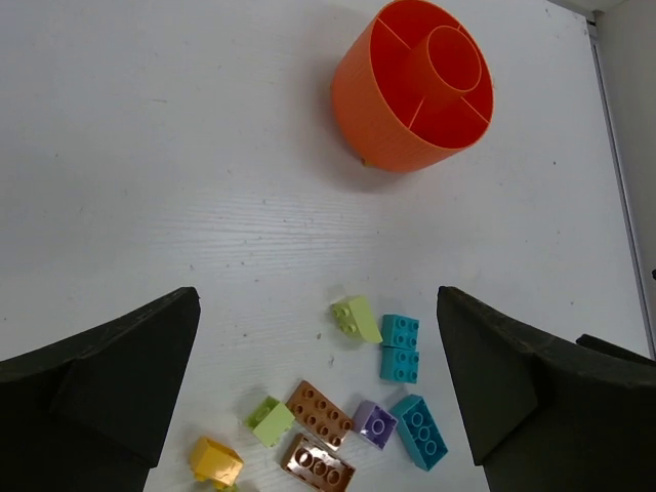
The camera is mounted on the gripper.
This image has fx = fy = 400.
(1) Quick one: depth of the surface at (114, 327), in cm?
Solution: About 10.5 cm from the camera.
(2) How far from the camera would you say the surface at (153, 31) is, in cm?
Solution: Approximately 35.2 cm.
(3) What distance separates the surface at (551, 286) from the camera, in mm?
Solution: Maybe 541 mm.
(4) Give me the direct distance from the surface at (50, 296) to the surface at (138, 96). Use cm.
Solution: Roughly 17.6 cm in a straight line.
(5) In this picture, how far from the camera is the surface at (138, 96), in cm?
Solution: 33.8 cm, roughly.
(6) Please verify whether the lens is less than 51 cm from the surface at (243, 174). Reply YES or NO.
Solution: YES.
